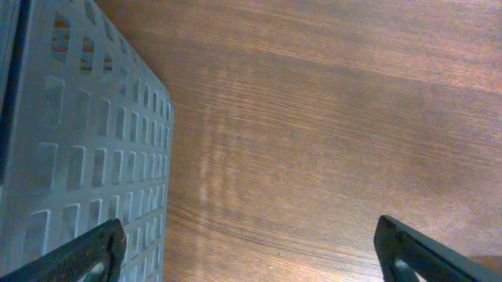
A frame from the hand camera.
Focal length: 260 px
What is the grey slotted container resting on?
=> It is resting on a brown wooden surface.
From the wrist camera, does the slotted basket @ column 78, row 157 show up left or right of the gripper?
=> left
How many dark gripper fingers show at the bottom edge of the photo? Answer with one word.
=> Two
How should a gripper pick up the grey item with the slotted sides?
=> Grip it gently by its rim or a thin wall, and lift it slowly so it stays level.
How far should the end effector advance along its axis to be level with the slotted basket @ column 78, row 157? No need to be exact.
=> 0.07m
